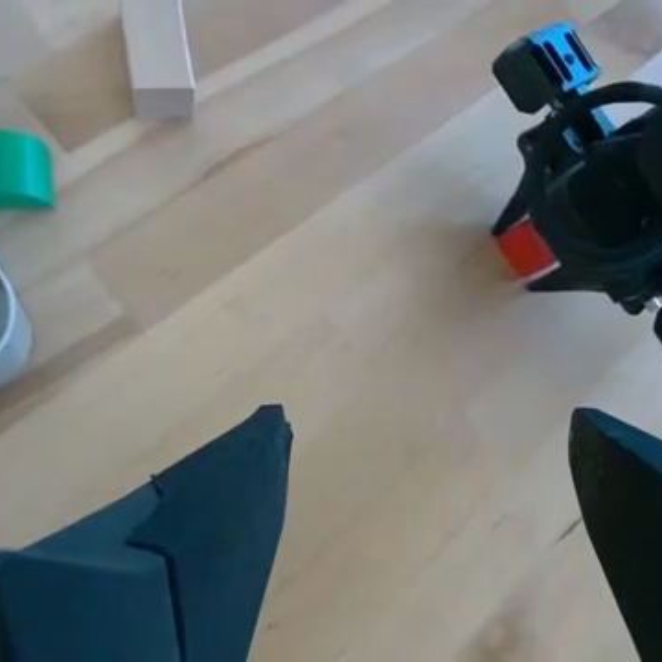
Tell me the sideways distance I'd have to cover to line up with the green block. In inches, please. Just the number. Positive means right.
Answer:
-6.9
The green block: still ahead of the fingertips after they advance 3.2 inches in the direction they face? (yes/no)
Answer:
yes
